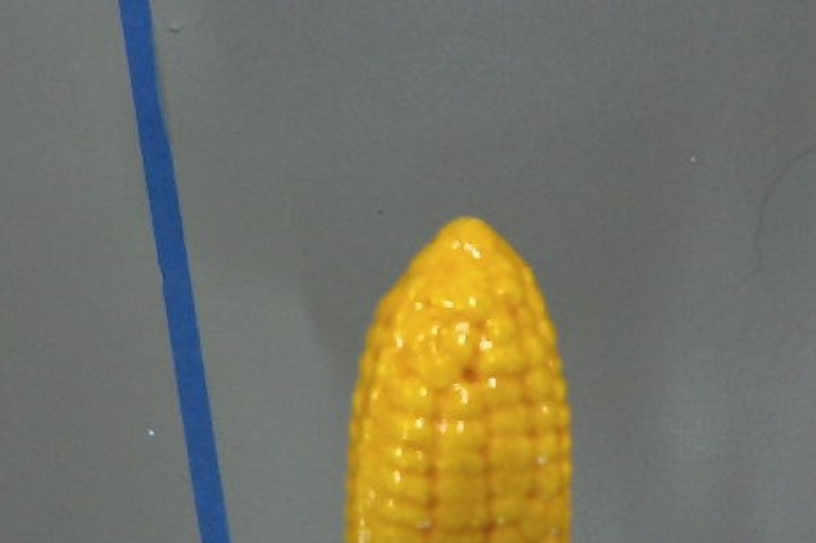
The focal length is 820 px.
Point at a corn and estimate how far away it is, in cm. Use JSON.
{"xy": [459, 473], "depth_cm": 13.3}
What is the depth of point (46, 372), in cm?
27.0
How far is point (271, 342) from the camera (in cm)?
25.7
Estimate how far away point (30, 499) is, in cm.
27.6
